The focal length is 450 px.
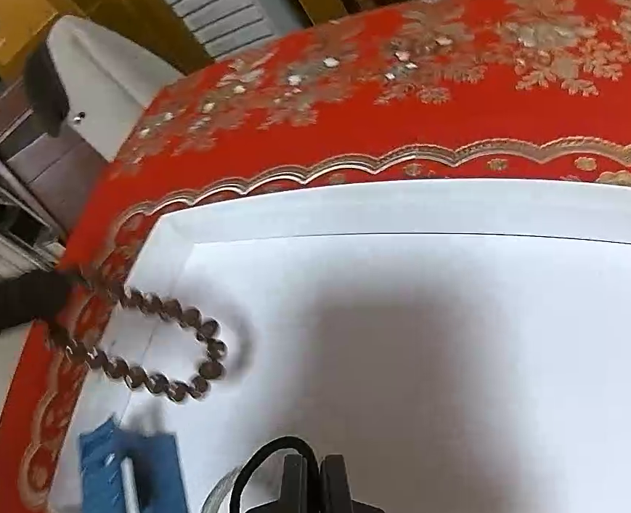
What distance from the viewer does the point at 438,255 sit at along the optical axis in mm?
216

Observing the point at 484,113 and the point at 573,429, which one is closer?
the point at 573,429

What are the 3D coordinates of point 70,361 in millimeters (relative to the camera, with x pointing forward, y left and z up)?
(311, 195, -75)

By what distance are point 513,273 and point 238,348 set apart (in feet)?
0.480

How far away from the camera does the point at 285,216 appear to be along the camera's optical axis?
255 mm

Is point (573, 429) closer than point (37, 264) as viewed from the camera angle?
Yes

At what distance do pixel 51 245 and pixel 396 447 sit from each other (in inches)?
88.61

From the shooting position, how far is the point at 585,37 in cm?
27.5

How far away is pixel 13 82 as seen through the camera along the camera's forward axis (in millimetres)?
712

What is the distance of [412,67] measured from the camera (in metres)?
0.327

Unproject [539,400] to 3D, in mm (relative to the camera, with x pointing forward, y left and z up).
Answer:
(155, -90, -53)

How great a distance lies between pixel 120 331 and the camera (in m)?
0.257

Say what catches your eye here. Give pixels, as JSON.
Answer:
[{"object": "blue card", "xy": [135, 489]}, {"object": "bracelet", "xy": [168, 348]}, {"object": "silver bangle", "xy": [214, 504]}, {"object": "thin black hair tie", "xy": [247, 474]}]

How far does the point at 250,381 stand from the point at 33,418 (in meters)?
0.223

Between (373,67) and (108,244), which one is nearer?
(373,67)

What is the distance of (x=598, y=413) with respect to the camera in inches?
5.58

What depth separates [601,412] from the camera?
0.464 ft

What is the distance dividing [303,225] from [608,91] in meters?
0.221
